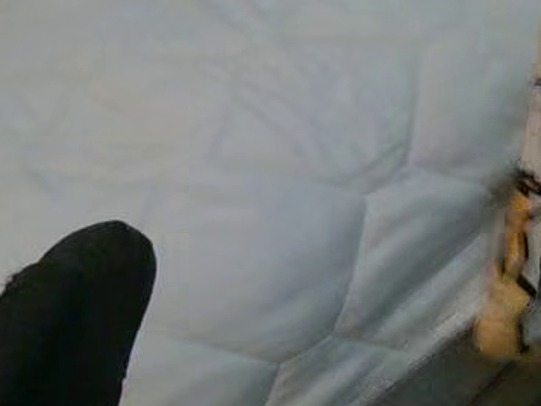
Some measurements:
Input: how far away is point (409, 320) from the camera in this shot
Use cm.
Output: 37.0 centimeters.
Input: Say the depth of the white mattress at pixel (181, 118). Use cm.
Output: 39.9 centimeters.
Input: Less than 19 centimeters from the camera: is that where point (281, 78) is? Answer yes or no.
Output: No.
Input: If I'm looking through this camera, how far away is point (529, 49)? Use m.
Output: 0.386 meters.
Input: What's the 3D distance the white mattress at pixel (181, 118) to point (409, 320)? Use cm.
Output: 19.1 centimeters.
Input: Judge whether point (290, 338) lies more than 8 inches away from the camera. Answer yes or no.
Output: Yes.
